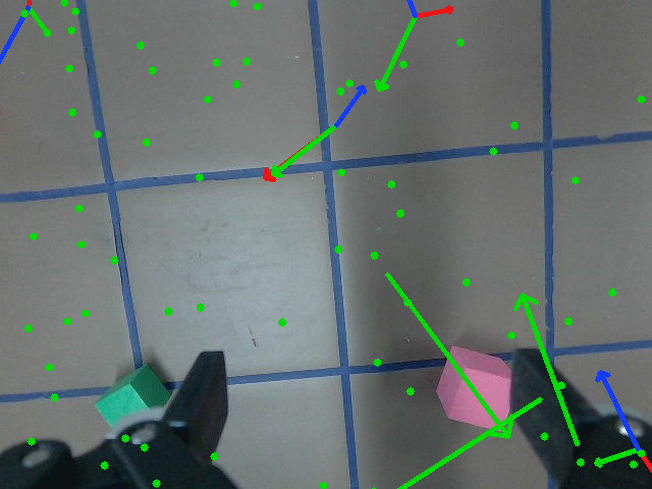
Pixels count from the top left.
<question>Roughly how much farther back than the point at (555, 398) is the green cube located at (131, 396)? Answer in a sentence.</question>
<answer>Measured from the camera, the green cube located at (131, 396) sits behind the point at (555, 398) by 15.6 inches.</answer>
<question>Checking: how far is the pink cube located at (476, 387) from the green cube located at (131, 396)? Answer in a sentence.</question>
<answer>Taking depth into account, the pink cube located at (476, 387) and the green cube located at (131, 396) are 14.4 inches apart.</answer>
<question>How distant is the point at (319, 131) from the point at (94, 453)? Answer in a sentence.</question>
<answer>Going straight from the point at (94, 453) to the point at (319, 131) covers 17.3 inches.</answer>
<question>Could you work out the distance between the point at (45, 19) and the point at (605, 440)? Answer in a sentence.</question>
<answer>The distance of the point at (45, 19) from the point at (605, 440) is about 23.3 inches.</answer>
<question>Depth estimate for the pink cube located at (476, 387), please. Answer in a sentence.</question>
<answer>Looking through the camera, the pink cube located at (476, 387) is about 19.3 inches away.</answer>
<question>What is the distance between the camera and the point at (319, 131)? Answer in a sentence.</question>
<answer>The point at (319, 131) sits 20.0 inches from the camera.</answer>
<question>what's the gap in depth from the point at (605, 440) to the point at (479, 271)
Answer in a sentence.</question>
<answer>The depth offset of the point at (479, 271) relative to the point at (605, 440) is 17.4 inches.</answer>
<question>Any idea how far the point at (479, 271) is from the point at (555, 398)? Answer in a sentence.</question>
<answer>Taking depth into account, the point at (479, 271) and the point at (555, 398) are 17.2 inches apart.</answer>
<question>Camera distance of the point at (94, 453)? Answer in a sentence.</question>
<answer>From the lens, the point at (94, 453) is about 4.0 inches away.</answer>
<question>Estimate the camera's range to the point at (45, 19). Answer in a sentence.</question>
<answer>Relative to the camera, the point at (45, 19) sits at a depth of 19.2 inches.</answer>
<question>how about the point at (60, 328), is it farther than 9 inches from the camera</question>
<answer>Yes</answer>
